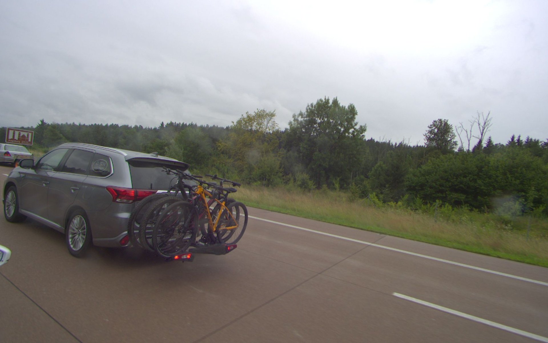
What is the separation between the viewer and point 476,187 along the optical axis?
3019cm

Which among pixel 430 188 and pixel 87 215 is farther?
pixel 430 188

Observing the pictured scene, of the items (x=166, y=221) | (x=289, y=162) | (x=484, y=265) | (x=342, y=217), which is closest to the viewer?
(x=166, y=221)

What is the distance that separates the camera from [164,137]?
216ft

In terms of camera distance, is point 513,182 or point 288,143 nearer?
point 513,182

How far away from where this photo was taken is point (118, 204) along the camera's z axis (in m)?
3.68

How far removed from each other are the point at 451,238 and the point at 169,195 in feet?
45.2

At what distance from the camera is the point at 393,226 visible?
1444 cm

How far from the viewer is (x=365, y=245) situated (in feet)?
26.5

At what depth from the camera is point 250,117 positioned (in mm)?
49970

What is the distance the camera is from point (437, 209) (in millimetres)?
29790

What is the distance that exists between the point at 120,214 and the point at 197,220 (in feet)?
3.96

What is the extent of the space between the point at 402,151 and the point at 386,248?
4040 centimetres

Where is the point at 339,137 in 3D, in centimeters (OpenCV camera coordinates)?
(918, -576, 4041)

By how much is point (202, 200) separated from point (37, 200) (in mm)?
3558

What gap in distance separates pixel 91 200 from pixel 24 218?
3.27 metres

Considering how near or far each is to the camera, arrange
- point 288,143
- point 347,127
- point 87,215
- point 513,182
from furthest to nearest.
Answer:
point 288,143 > point 347,127 > point 513,182 > point 87,215

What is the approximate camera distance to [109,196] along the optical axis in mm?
3724

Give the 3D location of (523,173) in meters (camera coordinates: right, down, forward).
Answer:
(24.51, -0.59, 27.83)

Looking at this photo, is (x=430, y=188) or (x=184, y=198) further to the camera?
(x=430, y=188)

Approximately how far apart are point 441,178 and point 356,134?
12.4 metres

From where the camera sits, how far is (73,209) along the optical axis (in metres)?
4.16

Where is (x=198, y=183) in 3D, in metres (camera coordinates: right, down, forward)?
(-0.89, 0.04, 3.27)
